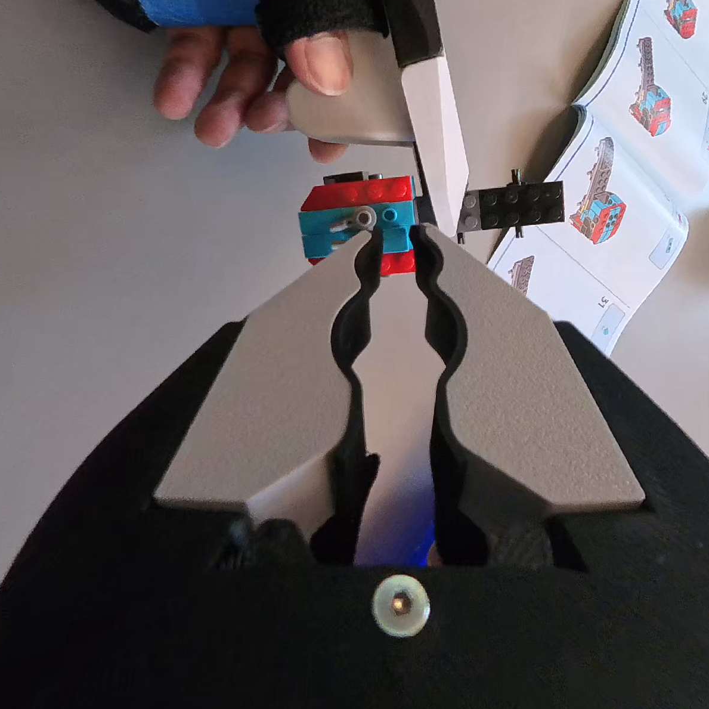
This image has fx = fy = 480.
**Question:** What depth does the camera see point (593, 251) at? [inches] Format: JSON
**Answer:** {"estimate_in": 11.9}

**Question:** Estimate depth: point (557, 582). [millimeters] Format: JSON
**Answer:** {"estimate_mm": 56}

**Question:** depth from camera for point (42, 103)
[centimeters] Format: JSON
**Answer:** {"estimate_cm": 19.6}

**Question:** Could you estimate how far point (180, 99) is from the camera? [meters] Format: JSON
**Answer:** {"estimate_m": 0.182}

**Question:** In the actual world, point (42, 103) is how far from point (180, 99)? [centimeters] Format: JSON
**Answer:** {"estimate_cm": 6.2}

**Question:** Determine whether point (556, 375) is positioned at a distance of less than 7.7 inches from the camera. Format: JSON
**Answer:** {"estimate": true}

